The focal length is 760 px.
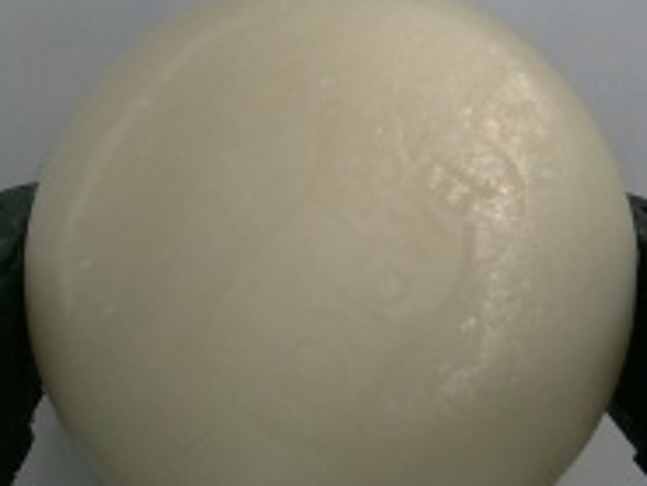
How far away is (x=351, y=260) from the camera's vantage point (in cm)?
7.2

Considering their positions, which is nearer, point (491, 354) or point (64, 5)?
point (491, 354)

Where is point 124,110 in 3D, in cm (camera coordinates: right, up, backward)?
(-2.0, 1.3, -7.4)

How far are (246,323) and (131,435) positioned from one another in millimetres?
16

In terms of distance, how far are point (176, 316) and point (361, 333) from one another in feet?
0.057

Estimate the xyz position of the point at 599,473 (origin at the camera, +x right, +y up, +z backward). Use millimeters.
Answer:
(41, -34, -121)

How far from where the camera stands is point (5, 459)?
0.246 ft

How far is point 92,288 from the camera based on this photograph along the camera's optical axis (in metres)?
0.072

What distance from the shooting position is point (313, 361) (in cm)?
7.2

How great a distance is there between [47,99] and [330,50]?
6.2cm

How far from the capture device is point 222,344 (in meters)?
0.072

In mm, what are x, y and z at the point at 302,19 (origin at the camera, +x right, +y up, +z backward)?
(-2, 22, -75)

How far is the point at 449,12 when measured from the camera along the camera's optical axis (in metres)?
0.077

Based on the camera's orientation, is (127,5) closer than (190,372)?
No

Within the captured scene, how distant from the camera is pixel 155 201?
0.237 feet

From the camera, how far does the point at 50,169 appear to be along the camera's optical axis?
3.00 inches

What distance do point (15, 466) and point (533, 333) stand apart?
5.4 centimetres

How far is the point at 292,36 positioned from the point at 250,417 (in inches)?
1.46

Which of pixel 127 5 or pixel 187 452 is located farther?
pixel 127 5

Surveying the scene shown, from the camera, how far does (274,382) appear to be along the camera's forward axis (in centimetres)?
7.2
